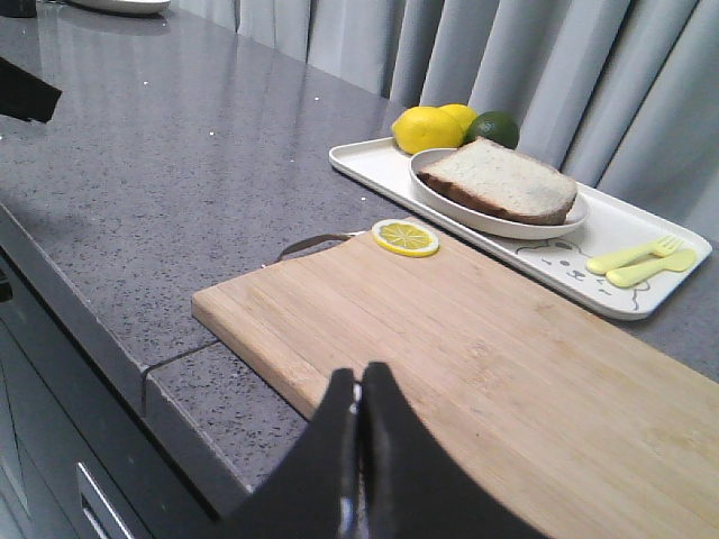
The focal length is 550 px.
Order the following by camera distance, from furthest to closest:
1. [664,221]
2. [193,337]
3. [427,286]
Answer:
[664,221] > [427,286] > [193,337]

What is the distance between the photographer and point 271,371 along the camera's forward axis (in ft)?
1.039

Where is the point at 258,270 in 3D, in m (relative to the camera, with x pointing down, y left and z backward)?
(0.010, 0.069, -0.395)

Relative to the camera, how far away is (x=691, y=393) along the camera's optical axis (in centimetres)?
36.6

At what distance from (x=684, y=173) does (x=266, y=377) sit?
644mm

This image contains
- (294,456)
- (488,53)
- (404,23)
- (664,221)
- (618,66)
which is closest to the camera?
(294,456)

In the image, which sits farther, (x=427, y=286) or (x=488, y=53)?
(x=488, y=53)

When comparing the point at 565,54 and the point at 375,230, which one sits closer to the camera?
the point at 375,230

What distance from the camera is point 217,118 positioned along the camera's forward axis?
27.89 inches

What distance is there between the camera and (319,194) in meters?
0.568

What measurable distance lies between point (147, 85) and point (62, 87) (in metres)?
0.110

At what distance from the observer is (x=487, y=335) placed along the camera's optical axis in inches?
14.90

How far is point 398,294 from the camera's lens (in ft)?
1.317

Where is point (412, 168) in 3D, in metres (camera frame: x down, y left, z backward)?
(-0.096, -0.062, -0.603)

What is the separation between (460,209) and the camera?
528 mm

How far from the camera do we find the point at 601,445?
0.309 m

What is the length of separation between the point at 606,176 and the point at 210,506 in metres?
0.652

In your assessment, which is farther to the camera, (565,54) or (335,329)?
(565,54)

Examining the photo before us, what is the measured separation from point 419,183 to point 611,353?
0.820ft

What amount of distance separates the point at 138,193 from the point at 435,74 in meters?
0.570

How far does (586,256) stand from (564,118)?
274mm

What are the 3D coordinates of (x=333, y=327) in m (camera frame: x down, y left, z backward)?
(0.045, 0.015, -0.354)

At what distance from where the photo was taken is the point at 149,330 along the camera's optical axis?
1.135 feet
